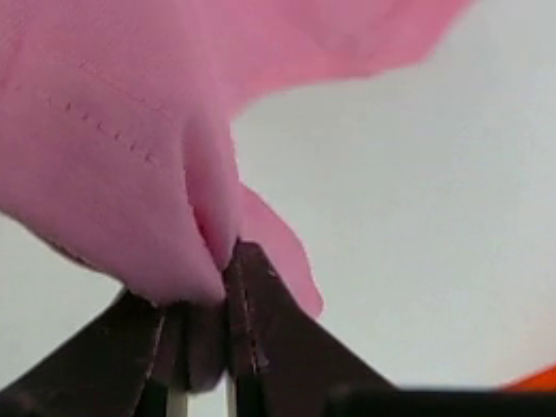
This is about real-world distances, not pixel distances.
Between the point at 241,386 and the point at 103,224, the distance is 5 cm.
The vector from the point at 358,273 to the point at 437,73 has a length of 12 cm.
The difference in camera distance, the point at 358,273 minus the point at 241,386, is 36 cm.
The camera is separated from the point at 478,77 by 38 cm.
